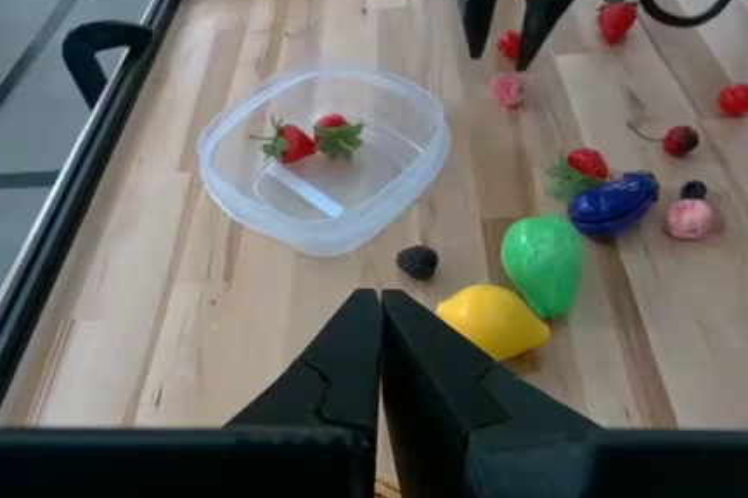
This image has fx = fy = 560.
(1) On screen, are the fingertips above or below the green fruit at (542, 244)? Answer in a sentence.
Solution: The fingertips appear below the green fruit at (542, 244) in the camera image.
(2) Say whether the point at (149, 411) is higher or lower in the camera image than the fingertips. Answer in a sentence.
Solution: In the camera image, the point at (149, 411) appears lower than the fingertips.
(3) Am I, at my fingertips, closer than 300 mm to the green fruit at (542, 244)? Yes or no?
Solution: yes
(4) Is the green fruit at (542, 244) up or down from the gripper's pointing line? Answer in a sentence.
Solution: In the gripper frame, pointing straight at the green fruit at (542, 244) requires the gripper to move down.
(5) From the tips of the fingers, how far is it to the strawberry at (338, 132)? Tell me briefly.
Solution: Close to 378 mm.
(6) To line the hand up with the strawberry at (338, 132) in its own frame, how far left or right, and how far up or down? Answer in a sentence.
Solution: To line the gripper up with the strawberry at (338, 132) in its own frame, it should move 10 mm to the left and 35 mm down.
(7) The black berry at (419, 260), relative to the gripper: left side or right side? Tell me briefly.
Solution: Right, no doubt.
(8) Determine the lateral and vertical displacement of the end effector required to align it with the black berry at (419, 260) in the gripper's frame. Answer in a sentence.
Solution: Move the gripper 45 mm to the right and 99 mm down.
